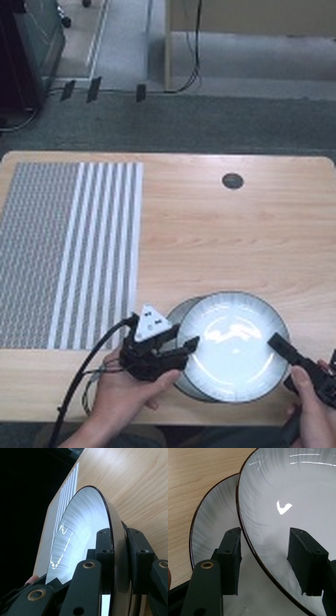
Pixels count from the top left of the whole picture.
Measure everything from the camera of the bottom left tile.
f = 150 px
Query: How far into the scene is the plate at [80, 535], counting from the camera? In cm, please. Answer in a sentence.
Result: It's 20.6 centimeters away.
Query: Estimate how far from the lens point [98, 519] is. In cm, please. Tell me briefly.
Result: Looks like 18.3 centimeters.
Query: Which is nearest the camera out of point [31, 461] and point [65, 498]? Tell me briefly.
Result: Point [65, 498], I think.
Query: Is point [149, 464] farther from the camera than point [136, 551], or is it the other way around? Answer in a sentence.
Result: I'd go with point [149, 464].
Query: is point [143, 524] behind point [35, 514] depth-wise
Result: no
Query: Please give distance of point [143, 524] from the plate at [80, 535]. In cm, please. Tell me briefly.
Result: Best guess: 8.2 centimeters.
